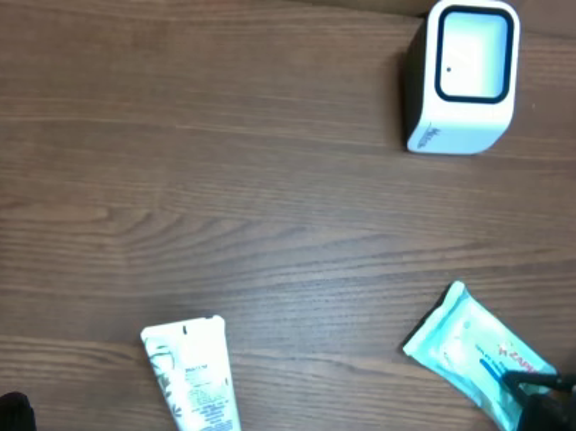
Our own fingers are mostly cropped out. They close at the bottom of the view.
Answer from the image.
**Question:** fingers to the teal packet how far
Use inches.
**Answer:** 14.4 inches

**Question:** fingers to the tube seen at [183, 345] how far
Use inches.
**Answer:** 11.8 inches

